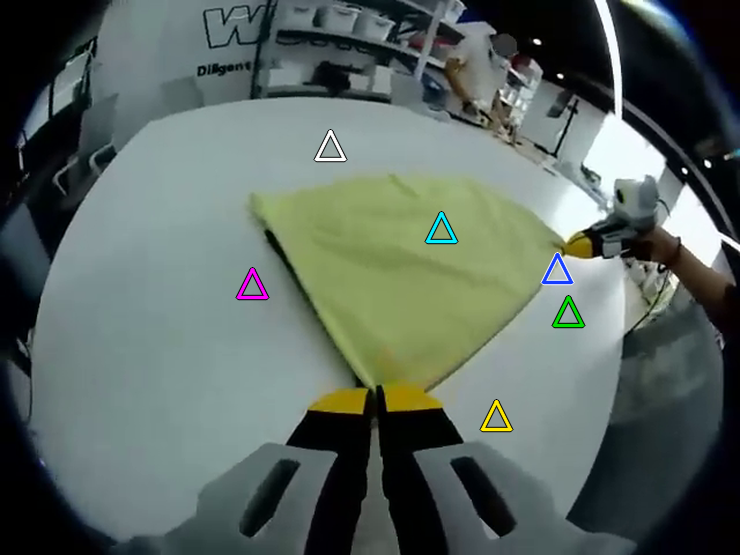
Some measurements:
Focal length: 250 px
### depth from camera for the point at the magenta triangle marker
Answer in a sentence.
The distance from the camera to the point at the magenta triangle marker is 156mm.

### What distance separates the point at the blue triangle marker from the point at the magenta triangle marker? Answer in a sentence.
As the crow flies, the point at the blue triangle marker to the point at the magenta triangle marker is 365mm.

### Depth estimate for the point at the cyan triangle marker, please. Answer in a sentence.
Relative to the camera, the point at the cyan triangle marker sits at a depth of 241mm.

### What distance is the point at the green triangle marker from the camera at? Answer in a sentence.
From the viewpoint of this photo, the point at the green triangle marker is 219mm away.

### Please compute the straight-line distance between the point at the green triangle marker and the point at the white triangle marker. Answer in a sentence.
Between the point at the green triangle marker and the point at the white triangle marker, the distance is 426mm.

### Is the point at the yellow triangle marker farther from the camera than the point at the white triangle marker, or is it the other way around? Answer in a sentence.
Depth comparison of the point at the yellow triangle marker and the point at the white triangle marker: the farther is the point at the white triangle marker.

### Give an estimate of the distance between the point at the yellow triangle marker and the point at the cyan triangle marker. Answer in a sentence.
The point at the yellow triangle marker and the point at the cyan triangle marker sit about 182mm from each other.

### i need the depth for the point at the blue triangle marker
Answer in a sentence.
Measured from the camera, the point at the blue triangle marker is 278mm away.

